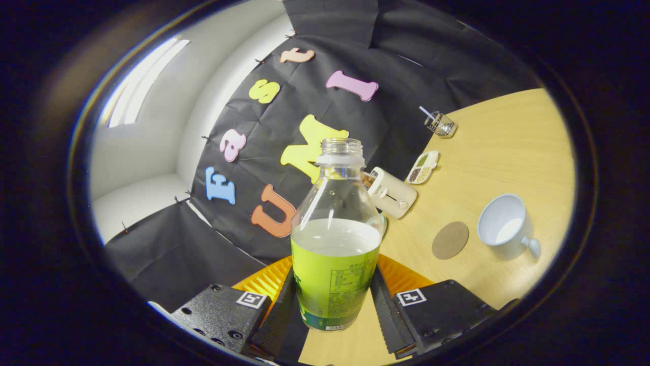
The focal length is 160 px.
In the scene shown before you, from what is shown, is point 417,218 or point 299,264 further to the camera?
point 417,218

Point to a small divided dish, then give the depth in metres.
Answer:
(422, 167), 0.584 metres

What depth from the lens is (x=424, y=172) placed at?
55.6 cm

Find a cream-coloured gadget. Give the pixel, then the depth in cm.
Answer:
[392, 192], 51.6 cm

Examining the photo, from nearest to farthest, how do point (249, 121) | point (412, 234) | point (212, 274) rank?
point (412, 234)
point (212, 274)
point (249, 121)

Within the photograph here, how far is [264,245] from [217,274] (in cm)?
42.5

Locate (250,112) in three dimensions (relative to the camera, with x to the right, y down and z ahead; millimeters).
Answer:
(-538, -569, 901)

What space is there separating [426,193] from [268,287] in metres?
0.578

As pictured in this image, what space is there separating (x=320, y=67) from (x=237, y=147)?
2.622ft

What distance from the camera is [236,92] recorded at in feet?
2.943

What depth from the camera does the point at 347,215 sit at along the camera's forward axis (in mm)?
93

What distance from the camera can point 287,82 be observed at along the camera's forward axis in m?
0.817

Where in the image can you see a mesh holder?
(440, 123)

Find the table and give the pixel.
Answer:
(513, 147)

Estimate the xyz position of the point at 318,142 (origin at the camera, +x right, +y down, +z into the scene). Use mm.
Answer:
(-60, -268, 840)

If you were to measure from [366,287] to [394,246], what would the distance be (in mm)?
456

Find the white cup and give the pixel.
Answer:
(505,226)

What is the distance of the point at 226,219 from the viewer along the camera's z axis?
1.031 m

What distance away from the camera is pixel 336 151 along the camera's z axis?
0.325 ft

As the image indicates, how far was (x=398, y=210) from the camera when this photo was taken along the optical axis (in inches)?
21.27

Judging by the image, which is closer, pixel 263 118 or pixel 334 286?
pixel 334 286

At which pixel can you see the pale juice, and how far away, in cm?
[335,236], 8.8 cm

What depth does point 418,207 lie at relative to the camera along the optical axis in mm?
511
